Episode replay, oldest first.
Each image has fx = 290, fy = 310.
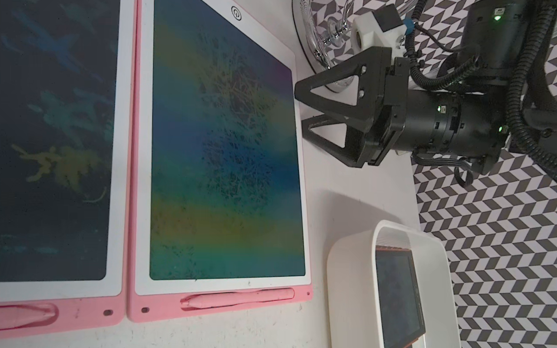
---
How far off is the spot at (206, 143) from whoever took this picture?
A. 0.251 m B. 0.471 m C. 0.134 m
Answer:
A. 0.251 m
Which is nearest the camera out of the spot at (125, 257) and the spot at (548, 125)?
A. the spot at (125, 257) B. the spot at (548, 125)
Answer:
A. the spot at (125, 257)
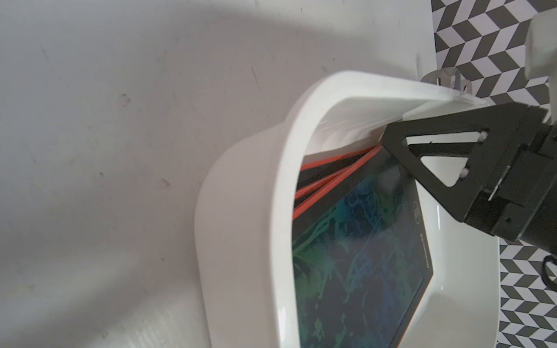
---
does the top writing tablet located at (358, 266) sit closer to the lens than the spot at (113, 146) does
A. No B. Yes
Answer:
A. No
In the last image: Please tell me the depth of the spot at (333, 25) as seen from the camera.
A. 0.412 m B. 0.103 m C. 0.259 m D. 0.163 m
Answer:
C. 0.259 m
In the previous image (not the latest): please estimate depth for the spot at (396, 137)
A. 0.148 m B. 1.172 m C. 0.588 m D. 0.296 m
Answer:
D. 0.296 m
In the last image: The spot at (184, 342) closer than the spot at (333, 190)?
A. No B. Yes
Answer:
B. Yes
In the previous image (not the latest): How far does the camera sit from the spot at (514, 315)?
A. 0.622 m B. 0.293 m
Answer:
A. 0.622 m
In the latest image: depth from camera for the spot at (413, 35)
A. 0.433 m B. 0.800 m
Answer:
A. 0.433 m
